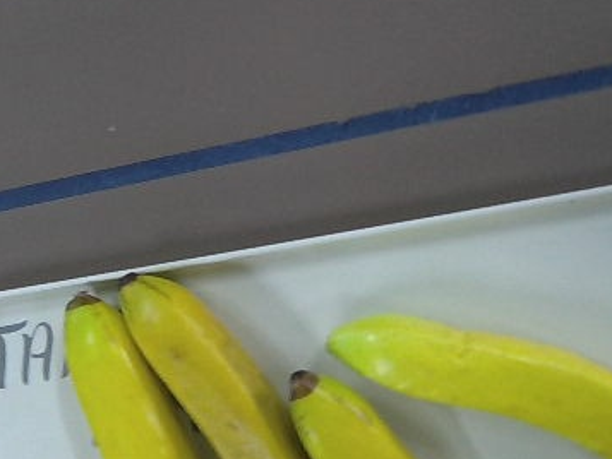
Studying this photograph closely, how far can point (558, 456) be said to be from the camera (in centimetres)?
37.1

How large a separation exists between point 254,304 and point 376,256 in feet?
0.203

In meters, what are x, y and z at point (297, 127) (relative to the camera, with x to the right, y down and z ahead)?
(-0.004, -0.048, 0.375)

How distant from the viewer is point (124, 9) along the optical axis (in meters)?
0.379

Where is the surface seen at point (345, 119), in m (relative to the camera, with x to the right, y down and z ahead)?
(0.018, -0.051, 0.373)

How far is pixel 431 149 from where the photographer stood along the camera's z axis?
37.1 cm

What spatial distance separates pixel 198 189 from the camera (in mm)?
380

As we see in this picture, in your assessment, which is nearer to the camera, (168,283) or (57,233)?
(168,283)

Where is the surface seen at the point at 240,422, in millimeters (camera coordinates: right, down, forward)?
(-28, 84, 345)

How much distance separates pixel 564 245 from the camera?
36.6cm

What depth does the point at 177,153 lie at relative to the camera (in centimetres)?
38.0

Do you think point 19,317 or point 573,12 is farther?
point 19,317

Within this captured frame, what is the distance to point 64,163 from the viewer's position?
1.261ft

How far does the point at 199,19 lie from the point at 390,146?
108mm

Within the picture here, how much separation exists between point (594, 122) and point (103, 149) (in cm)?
22.6

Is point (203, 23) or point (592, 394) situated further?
point (203, 23)

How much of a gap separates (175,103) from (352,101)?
0.276ft

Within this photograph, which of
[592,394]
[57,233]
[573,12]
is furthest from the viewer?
[57,233]

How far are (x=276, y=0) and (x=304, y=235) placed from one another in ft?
0.364

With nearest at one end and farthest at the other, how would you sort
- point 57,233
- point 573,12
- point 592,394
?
1. point 592,394
2. point 573,12
3. point 57,233

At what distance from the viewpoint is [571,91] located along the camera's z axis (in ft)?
1.195

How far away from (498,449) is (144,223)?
0.196 meters

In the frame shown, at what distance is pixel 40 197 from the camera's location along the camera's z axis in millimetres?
386
